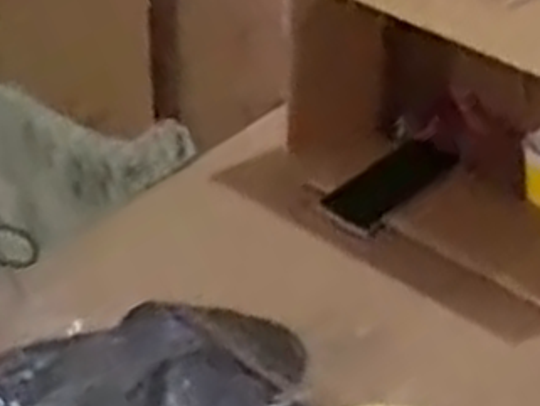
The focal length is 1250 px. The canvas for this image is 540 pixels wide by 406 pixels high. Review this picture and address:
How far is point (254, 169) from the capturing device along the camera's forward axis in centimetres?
126.3

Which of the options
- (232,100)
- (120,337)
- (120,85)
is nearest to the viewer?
(120,337)

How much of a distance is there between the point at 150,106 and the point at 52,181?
30.48 inches

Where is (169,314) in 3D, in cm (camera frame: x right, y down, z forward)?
(-8.0, 9.0, 103.5)

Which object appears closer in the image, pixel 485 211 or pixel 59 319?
pixel 59 319

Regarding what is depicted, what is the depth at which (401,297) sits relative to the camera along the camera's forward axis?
111.8cm

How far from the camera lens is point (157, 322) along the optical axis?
103.0 cm

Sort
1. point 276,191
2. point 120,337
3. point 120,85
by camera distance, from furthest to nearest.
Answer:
1. point 120,85
2. point 276,191
3. point 120,337

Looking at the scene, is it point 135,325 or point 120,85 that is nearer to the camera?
point 135,325

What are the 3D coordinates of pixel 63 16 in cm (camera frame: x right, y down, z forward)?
(-31.5, -28.8, 202.5)

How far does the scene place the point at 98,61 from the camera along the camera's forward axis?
2.097 meters

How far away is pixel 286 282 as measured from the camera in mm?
1121

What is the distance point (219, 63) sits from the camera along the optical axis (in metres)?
2.346

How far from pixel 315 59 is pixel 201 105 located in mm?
1030

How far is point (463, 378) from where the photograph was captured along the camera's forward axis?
41.80 inches

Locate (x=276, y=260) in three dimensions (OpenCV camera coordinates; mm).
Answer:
(7, 51, 1132)

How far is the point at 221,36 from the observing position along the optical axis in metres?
2.344

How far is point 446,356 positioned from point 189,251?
0.818 ft

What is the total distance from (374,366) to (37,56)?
1.087 metres

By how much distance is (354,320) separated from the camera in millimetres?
1100

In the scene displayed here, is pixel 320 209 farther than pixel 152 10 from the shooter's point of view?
No

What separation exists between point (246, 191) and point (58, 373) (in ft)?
1.087

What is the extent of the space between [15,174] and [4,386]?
54.6 cm
